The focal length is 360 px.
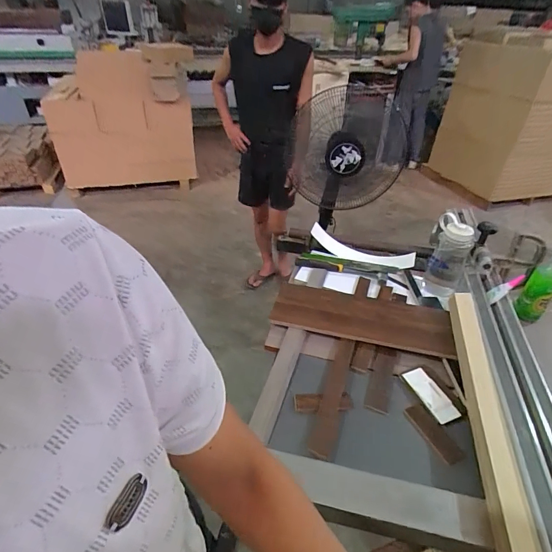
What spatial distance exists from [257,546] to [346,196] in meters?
1.235

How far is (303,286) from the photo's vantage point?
0.993m

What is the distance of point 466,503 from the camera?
1.837 feet

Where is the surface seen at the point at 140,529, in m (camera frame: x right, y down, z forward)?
(-0.089, 0.167, 0.234)

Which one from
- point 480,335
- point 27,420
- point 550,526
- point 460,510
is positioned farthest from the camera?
point 480,335

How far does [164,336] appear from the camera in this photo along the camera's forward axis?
24.2cm

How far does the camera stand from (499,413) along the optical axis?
670 mm

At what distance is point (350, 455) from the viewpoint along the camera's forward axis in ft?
2.103

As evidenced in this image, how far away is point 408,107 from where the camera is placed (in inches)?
94.30

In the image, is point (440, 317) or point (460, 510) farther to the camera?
point (440, 317)

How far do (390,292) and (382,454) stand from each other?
0.452 meters

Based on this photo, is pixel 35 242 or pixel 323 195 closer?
pixel 35 242

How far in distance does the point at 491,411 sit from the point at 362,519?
328 mm

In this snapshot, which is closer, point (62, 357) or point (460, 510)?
point (62, 357)

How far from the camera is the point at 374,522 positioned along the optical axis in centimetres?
54.9

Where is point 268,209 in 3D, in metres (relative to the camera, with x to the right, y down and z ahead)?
(-0.042, -0.396, 2.114)

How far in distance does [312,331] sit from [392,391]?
225mm

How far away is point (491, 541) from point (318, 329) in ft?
1.586

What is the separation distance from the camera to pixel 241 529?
346 mm

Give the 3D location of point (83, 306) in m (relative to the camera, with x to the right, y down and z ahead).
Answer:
(-0.110, 0.018, 0.203)

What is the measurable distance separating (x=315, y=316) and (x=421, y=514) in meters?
0.456

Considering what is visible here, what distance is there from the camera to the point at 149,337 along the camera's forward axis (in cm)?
23.2

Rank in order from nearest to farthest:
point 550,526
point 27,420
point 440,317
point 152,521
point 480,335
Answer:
point 27,420, point 152,521, point 550,526, point 480,335, point 440,317
